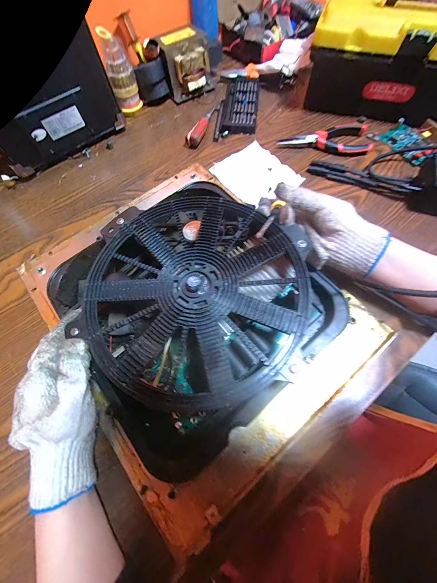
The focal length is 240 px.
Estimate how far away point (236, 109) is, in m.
0.455
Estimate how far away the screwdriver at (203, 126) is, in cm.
45.1
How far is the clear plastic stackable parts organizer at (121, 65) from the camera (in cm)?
43.7
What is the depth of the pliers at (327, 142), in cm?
42.1
